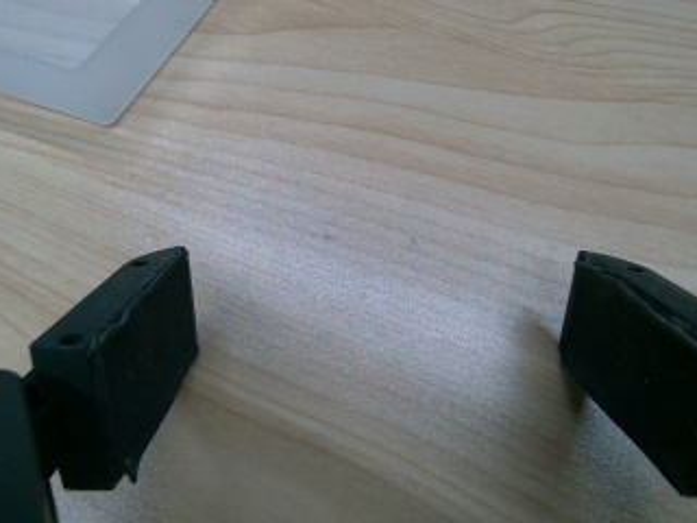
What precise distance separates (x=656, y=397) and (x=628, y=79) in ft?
0.36

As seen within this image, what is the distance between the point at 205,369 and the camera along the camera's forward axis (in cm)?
9.9

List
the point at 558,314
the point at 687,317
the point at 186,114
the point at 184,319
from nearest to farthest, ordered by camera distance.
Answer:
the point at 687,317 → the point at 184,319 → the point at 558,314 → the point at 186,114

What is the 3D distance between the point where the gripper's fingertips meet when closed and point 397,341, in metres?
0.01

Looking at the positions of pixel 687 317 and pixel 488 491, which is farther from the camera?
pixel 488 491

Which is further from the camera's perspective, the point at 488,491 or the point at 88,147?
the point at 88,147

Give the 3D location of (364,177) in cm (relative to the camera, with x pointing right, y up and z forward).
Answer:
(0.4, 2.2, 12.2)

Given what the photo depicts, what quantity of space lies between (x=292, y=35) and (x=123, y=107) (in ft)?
0.18

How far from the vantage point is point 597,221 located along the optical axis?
118 millimetres

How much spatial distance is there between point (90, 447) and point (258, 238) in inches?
2.36

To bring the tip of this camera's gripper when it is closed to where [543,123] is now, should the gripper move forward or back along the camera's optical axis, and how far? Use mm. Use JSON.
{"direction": "forward", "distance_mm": 19}

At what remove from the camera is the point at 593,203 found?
120 mm

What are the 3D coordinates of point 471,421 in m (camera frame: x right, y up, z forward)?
(0.025, -0.032, 0.095)

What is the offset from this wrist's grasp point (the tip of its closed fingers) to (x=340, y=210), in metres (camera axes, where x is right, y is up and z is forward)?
(-0.008, 0.019, 0.005)

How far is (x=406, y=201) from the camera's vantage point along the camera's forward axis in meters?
0.12

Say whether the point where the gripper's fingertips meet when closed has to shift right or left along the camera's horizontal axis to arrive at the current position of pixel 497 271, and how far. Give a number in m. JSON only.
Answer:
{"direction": "right", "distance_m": 0.028}

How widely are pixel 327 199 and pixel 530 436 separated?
0.07 metres

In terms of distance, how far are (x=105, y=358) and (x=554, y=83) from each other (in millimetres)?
136

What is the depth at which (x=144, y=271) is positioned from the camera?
79mm

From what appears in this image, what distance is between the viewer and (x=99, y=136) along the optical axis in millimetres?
127

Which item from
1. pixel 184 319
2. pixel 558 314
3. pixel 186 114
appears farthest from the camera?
pixel 186 114

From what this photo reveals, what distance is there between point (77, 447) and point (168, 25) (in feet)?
0.43

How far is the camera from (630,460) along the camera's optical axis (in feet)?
0.30

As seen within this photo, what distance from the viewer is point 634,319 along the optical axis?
70mm

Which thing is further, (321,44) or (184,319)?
(321,44)

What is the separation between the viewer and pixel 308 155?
4.92 inches

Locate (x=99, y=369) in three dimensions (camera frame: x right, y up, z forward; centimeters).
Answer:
(-3.3, -1.4, 6.1)
